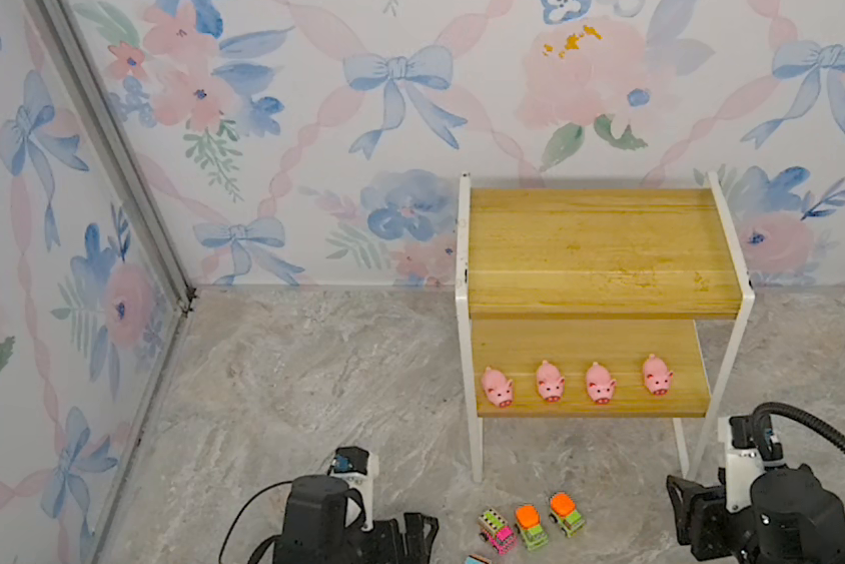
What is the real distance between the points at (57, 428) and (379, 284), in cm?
52.0
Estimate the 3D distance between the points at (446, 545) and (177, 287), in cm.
64.4
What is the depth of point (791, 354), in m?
1.142
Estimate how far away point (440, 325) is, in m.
1.180
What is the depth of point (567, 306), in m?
0.756
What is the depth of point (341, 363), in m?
1.135
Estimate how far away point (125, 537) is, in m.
0.961
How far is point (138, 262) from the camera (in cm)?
114.6
